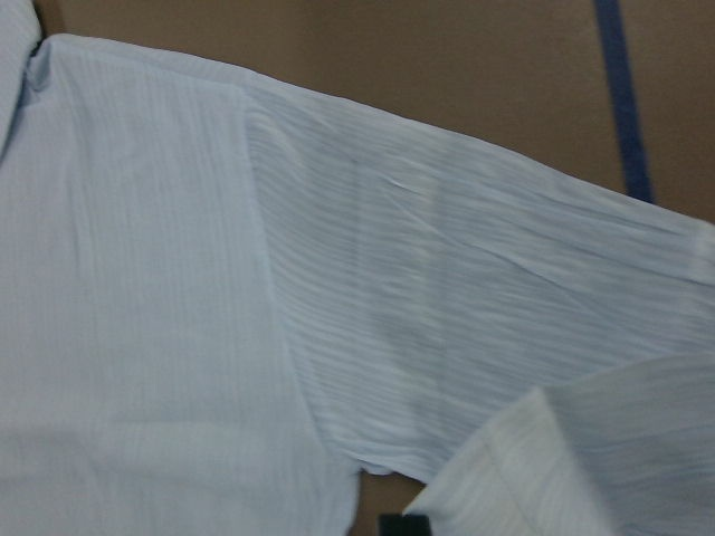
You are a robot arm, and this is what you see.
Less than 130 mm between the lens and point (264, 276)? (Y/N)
N
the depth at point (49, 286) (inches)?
Approx. 13.4 in
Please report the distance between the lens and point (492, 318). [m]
Approx. 0.247 m
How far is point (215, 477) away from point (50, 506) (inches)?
Approx. 5.2 in
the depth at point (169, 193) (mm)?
Approx. 309 mm
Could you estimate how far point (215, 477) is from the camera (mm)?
Approx. 295 mm
